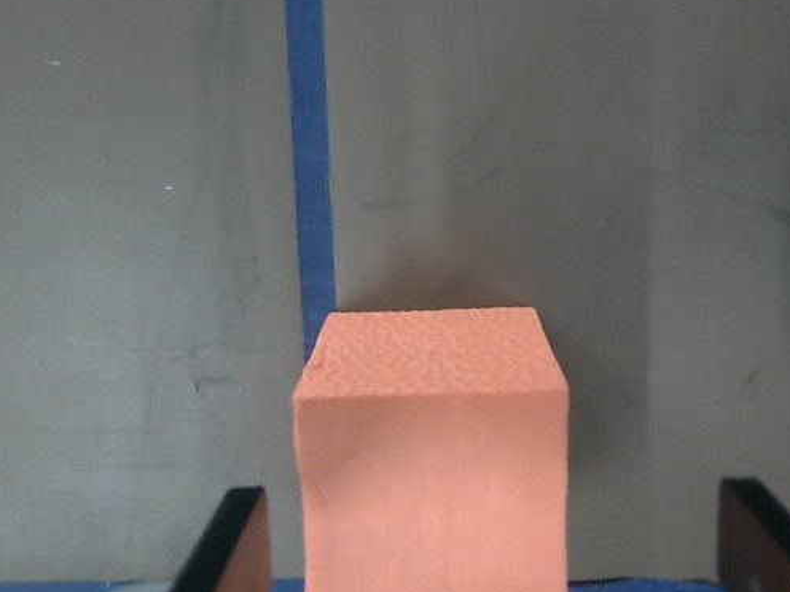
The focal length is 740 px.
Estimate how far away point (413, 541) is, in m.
0.163
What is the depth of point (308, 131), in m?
0.203
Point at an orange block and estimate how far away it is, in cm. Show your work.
Location: (432, 412)
Opposite edges: (298, 459), (566, 459)
Size in the image = 566 - 298 = 268 px
True size ≈ 5.8 cm
Distance from the camera = focal length * true size / size in the image = 740 * 5.8 / 268 = 16.0 cm
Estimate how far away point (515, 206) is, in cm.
20.7
